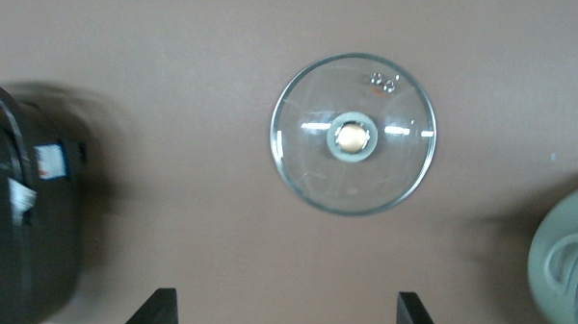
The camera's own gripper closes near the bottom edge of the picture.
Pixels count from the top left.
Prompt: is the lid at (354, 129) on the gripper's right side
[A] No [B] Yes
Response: B

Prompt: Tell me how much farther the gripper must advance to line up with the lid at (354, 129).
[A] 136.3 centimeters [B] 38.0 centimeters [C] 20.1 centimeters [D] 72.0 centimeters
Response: B

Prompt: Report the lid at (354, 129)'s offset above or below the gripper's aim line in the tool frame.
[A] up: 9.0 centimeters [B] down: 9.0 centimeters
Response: A

